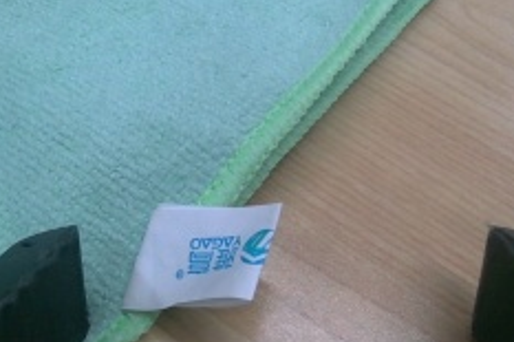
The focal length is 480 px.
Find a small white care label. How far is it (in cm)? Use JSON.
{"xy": [208, 241], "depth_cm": 9.0}
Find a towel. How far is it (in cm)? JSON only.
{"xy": [100, 87], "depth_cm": 12.5}
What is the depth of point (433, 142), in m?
0.124
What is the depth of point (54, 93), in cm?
11.3
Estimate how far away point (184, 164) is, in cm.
10.4
